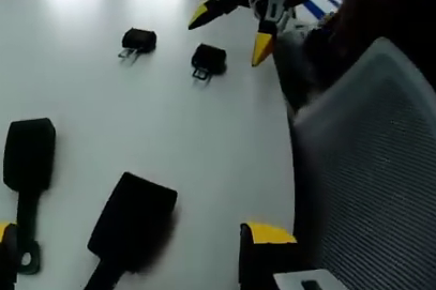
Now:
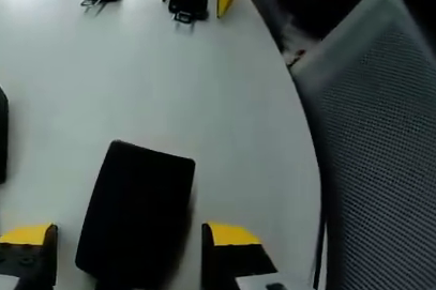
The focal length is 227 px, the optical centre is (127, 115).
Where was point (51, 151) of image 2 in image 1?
[84, 173]
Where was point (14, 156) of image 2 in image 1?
[56, 173]
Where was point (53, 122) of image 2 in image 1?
[87, 152]
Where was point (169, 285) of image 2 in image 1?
[149, 272]
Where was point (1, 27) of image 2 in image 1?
[51, 65]
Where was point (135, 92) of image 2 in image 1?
[151, 137]
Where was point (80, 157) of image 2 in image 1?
[104, 180]
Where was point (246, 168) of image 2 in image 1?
[226, 204]
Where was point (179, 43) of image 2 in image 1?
[195, 97]
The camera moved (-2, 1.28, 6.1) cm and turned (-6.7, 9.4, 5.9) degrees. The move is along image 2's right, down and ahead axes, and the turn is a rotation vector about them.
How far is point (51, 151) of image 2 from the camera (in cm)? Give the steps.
Match in image 1: (84, 173)
Lens distortion: small
With the camera's turn undone = (84, 173) rotated by (6.7, -9.4, -5.9) degrees = (50, 153)
Parallax in y = 153 - 151 = 2 px, too small to triangulate
Depth by eye ≈ 15.0 cm
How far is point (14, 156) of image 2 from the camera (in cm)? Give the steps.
Match in image 1: (56, 173)
Lens distortion: too large to triangulate
Depth by eye ≈ 14.6 cm
